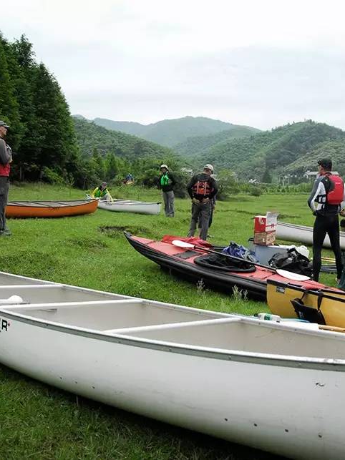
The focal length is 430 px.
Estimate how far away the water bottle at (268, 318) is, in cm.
470.3
